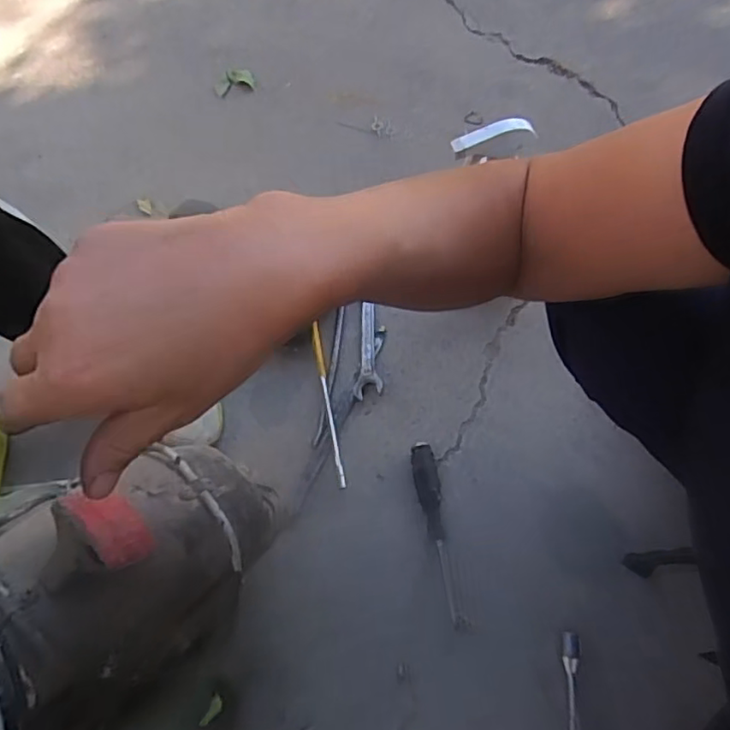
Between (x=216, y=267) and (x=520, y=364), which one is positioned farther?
(x=520, y=364)

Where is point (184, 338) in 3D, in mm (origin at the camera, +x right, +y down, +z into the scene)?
(-64, -10, 216)

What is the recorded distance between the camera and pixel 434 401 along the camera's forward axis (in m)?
0.783

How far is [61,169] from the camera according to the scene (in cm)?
101.7

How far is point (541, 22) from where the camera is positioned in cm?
94.6

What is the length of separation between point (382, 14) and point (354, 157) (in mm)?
311

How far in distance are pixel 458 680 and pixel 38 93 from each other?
115.9 cm

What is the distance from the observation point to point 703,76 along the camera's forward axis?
2.739 ft

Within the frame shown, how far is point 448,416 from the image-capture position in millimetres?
773

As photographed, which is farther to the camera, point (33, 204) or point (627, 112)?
point (33, 204)

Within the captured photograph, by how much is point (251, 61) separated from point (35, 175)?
416 millimetres

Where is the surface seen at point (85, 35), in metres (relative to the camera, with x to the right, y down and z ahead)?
(-0.534, -0.632, 1.121)

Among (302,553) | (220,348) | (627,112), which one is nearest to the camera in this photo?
(220,348)

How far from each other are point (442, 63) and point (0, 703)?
1011mm

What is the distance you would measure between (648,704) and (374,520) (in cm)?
34.6

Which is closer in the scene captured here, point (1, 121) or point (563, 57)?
point (563, 57)

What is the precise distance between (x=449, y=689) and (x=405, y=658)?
0.188 feet

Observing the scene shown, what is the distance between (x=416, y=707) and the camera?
0.673 metres

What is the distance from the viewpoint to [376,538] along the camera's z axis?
2.425 ft

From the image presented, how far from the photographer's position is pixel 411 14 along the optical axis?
1.015 m

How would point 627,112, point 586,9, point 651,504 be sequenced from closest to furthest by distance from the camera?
point 651,504 → point 627,112 → point 586,9

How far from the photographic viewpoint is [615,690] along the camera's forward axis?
2.073ft

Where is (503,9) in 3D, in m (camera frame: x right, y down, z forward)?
(0.244, -0.625, 0.974)
